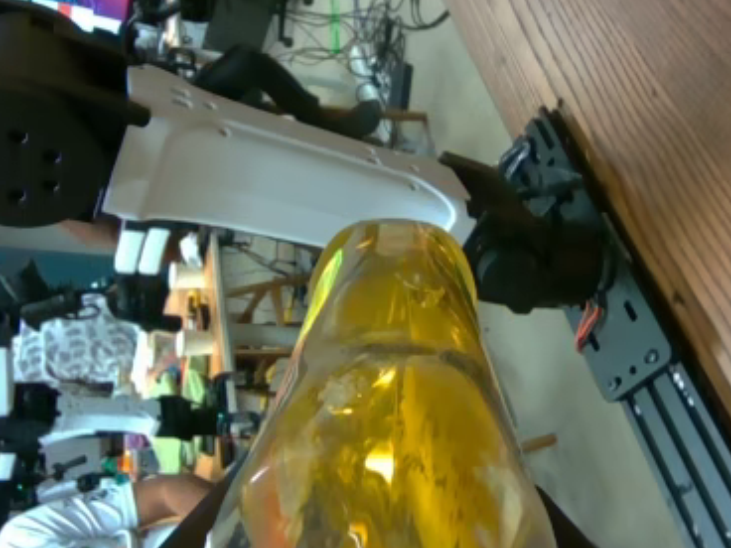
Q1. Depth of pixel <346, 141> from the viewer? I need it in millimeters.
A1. 350 mm.

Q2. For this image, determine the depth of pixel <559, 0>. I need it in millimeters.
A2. 586 mm.

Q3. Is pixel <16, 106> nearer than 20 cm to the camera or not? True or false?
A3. False.

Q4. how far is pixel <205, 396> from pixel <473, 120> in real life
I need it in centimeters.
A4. 125.6 cm.

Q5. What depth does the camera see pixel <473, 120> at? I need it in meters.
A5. 2.166 m.

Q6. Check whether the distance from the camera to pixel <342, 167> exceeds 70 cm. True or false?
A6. False.

